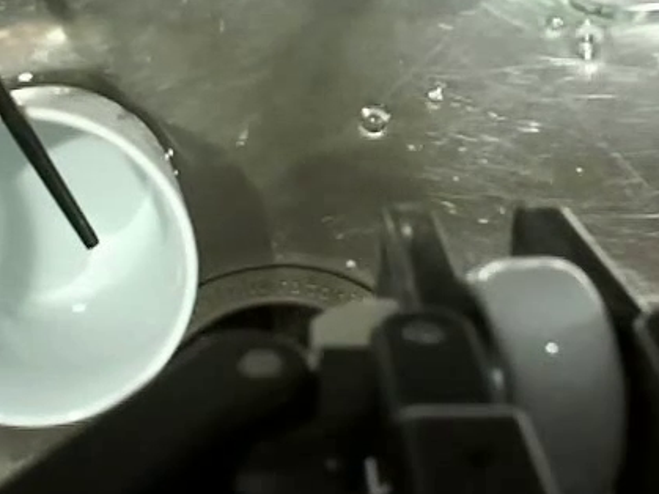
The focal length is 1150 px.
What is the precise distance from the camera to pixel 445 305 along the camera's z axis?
138 millimetres

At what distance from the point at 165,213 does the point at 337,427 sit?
0.693ft

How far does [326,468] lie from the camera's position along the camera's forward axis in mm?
123

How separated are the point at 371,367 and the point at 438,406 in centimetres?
1.7

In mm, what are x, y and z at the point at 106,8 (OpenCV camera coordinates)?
(-68, -72, 344)

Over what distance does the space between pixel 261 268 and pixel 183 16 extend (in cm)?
8.6

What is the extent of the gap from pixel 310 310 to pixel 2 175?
11.4cm

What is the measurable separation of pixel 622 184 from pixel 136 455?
0.293 metres

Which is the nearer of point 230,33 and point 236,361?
point 236,361

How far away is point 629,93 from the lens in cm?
36.3

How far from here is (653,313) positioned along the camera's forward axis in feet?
0.442

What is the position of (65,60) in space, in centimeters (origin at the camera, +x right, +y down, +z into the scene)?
(-8.1, -5.7, 34.9)

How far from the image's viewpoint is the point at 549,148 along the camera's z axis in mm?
369

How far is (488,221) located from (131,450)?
28.0cm

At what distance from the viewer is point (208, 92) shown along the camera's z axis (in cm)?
35.5

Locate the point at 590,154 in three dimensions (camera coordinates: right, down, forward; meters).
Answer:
(0.083, -0.030, 0.370)

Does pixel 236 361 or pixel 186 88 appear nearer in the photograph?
pixel 236 361

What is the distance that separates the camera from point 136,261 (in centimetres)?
34.7

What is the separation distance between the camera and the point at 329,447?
12.2cm

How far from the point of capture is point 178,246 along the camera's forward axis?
0.305m
